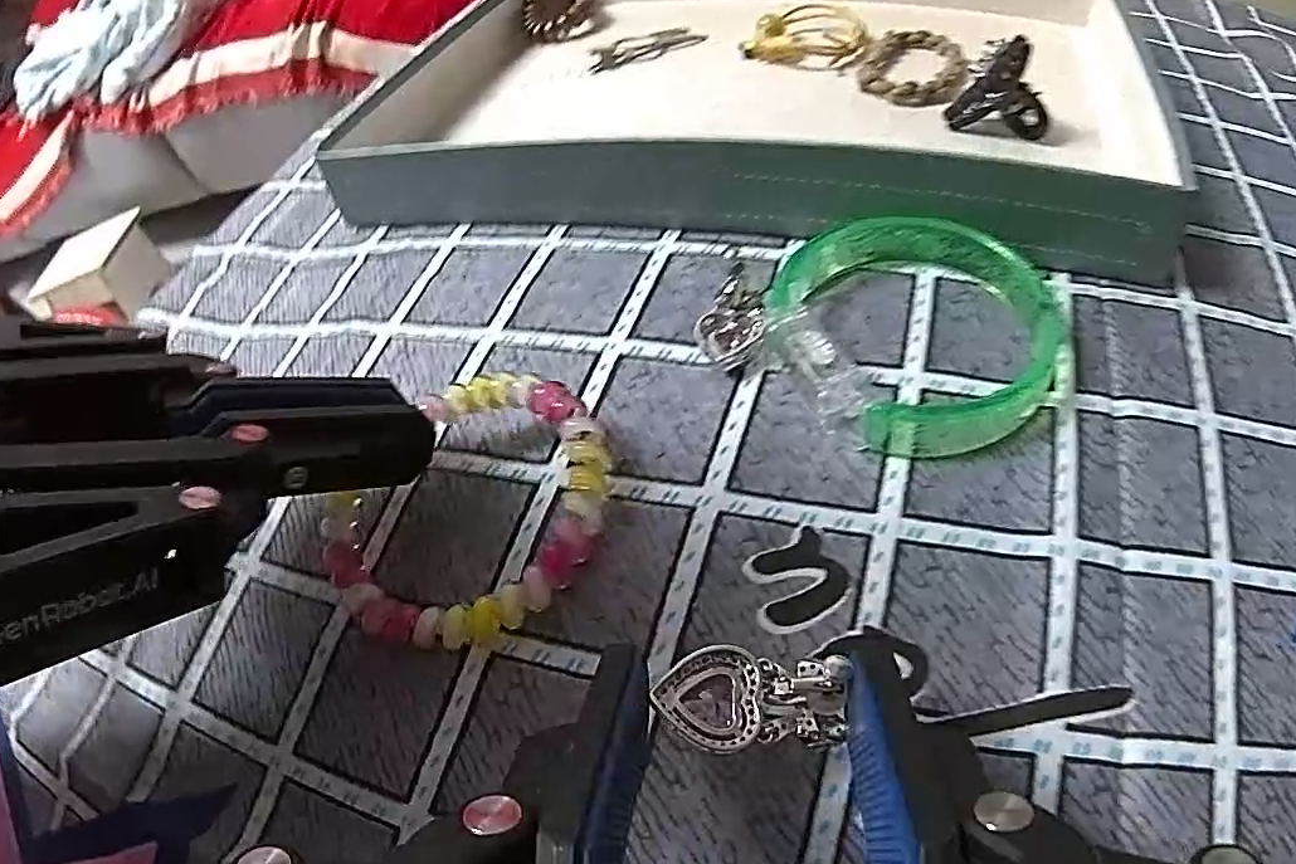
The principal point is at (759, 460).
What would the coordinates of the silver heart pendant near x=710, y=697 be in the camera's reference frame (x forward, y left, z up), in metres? (0.132, 0.006, -0.039)
